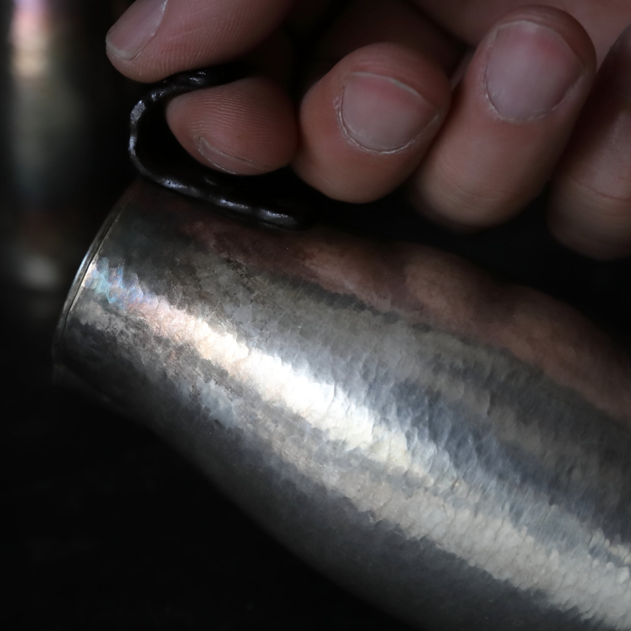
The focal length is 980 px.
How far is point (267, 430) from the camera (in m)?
0.107
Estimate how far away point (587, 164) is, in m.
0.118
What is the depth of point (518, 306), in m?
0.109
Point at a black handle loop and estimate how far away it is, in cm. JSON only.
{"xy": [205, 181], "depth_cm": 11.8}
